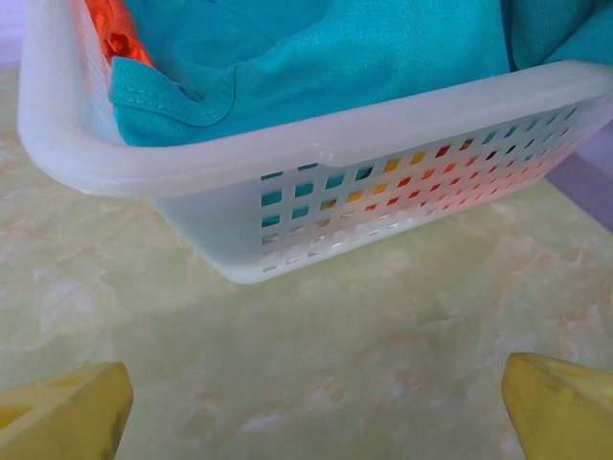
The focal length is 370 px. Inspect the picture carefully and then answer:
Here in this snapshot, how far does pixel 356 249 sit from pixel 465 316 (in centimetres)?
6.1

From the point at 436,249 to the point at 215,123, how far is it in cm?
13.0

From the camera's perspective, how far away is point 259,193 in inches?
4.20

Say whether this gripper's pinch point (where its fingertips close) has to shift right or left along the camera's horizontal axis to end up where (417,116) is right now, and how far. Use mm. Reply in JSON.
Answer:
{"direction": "right", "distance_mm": 26}

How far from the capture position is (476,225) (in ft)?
0.68

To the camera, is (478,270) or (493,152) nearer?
(493,152)

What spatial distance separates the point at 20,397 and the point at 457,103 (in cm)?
12.0

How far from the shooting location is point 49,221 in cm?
20.8

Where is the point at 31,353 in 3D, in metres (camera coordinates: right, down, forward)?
(-0.119, 0.052, 0.158)

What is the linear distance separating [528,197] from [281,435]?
193mm

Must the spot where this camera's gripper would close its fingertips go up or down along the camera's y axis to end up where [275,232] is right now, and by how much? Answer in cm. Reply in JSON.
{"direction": "up", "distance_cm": 3.6}

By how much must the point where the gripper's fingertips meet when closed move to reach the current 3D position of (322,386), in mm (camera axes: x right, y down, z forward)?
(4, 26, 57)

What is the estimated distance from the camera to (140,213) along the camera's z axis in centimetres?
21.3

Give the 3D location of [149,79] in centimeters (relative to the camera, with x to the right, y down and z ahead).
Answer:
(-5.0, -4.8, 11.7)

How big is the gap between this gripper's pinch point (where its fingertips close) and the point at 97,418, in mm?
50

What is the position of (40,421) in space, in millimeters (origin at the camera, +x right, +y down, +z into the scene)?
(-48, 34, 66)

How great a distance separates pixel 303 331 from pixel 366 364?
3.1cm

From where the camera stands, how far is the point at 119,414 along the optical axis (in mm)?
90

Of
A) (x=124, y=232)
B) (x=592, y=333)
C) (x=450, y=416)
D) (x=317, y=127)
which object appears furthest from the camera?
(x=124, y=232)

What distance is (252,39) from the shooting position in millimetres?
197

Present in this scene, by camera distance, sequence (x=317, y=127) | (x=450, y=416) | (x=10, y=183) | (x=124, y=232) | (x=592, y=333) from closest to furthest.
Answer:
(x=317, y=127), (x=450, y=416), (x=592, y=333), (x=124, y=232), (x=10, y=183)

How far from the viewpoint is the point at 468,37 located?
111 millimetres

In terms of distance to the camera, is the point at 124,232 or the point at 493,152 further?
the point at 124,232

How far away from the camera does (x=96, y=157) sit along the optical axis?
79 mm

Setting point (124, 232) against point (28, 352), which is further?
point (124, 232)

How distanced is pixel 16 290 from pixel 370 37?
0.636 ft

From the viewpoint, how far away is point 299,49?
104 mm
